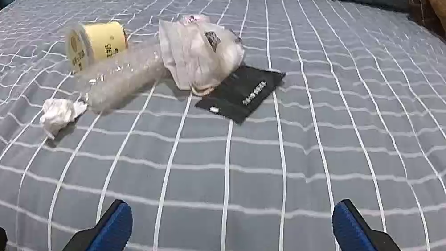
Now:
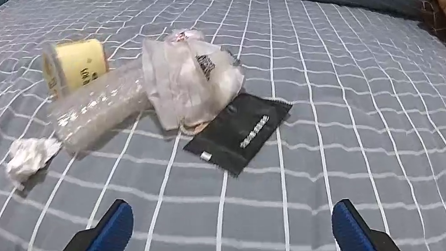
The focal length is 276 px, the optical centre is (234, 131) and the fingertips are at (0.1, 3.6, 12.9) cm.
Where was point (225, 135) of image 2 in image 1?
[229, 95]
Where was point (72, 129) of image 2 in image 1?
[101, 89]
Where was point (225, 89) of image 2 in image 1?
[228, 61]
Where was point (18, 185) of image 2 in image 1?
[50, 135]
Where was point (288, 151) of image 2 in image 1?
[283, 108]
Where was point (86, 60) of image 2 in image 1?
[109, 37]
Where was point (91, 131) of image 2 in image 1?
[116, 92]
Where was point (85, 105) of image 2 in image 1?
[111, 69]
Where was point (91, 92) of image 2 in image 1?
[115, 61]
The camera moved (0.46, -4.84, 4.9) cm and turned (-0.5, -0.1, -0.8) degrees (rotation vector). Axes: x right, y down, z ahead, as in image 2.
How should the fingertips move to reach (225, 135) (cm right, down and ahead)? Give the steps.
Same point in image 1: (229, 95)
Lens distortion: small
Corrected for the turn = (229, 95) rotated by (0.5, 0.1, 0.8) degrees = (230, 92)
Disparity in y = 92 - 135 = -43 px
Pixels from centre = 92 - 131 = -39 px
Depth = (focal length × move down - pixels from centre × move ahead) / disparity = (276 × (-4.84) - (-39) × 4.9) / (-43) = (-1335.84 - (-191.1)) / (-43) = -1144.74 / (-43) = 26.6 cm
Right of the camera = (x - centre x) × depth / focal length = (225 - 234) × 26.6 / 276 = -0.9 cm
Down from the camera = (y - centre y) × depth / focal length = (135 - 131) × 26.6 / 276 = 0.4 cm
From the fingertips = (right, down, depth) - fingertips = (-0.9, 0.4, 26.6) - (0.1, 3.6, 12.9) = (-1.0, -3.2, 13.7) cm
Would closing now pinch that exact spot? no
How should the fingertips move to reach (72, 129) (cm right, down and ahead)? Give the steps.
Same point in image 1: (101, 89)
Lens distortion: too large to triangulate
Estimated depth ≈ 23.3 cm
Right of the camera ≈ -15.7 cm
Down from the camera ≈ -0.2 cm
From the fingertips = (right, down, depth) - fingertips = (-15.7, -0.2, 23.3) - (0.1, 3.6, 12.9) = (-15.8, -3.8, 10.4) cm
Would closing now pinch that exact spot? no
